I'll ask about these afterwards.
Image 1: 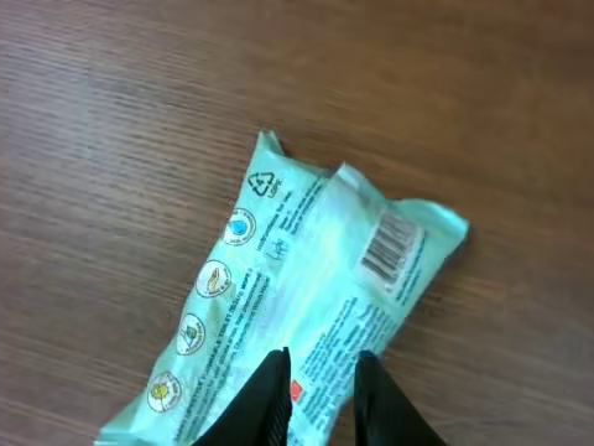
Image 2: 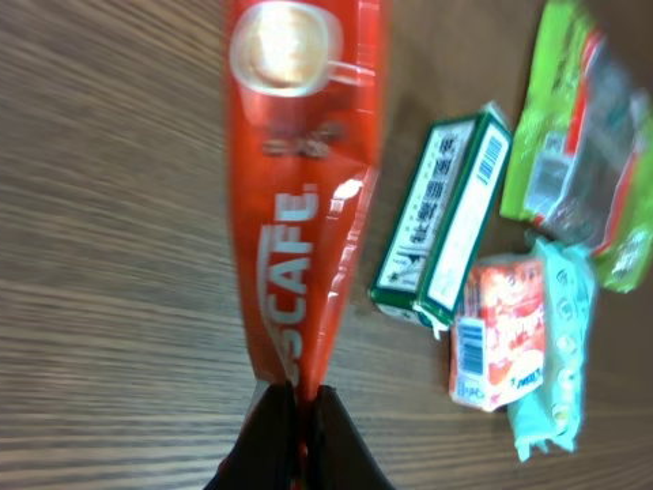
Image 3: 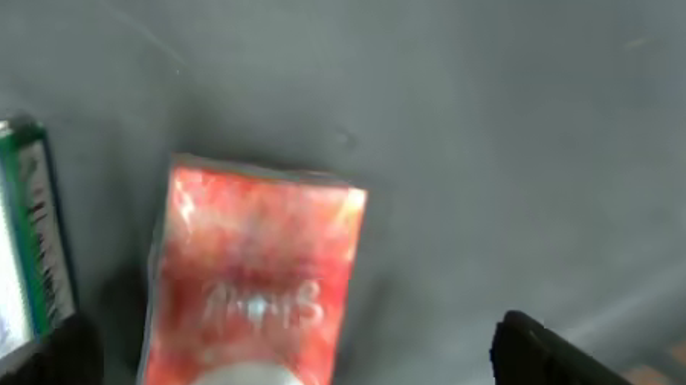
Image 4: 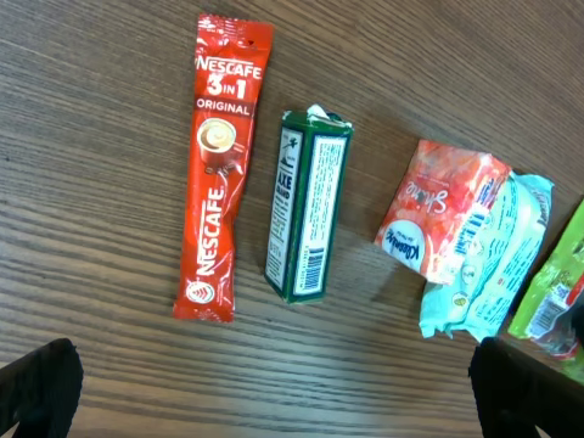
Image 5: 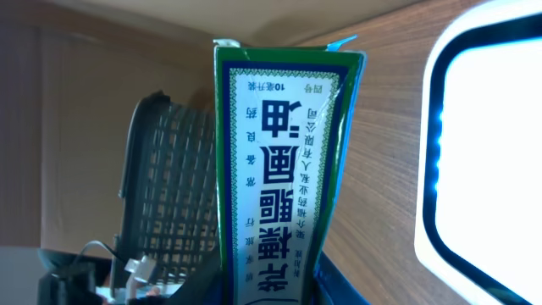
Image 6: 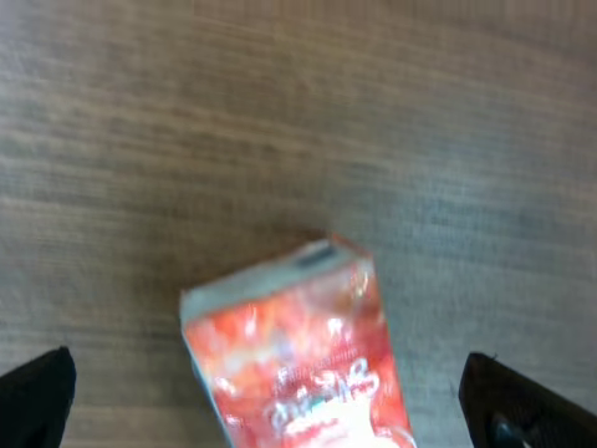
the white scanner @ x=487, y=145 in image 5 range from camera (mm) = 86
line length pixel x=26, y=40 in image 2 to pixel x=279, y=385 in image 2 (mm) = 115
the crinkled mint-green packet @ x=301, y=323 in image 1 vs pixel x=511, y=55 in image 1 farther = pixel x=511, y=55 in image 1
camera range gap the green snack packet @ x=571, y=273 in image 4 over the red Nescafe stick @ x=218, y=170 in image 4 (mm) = 142
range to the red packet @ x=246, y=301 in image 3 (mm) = 115
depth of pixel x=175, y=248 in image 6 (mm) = 118
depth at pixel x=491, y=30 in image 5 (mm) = 83
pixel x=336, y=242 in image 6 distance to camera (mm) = 130
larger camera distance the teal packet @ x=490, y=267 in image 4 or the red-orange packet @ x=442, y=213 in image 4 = teal packet
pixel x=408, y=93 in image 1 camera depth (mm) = 162
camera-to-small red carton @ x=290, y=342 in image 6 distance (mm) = 98
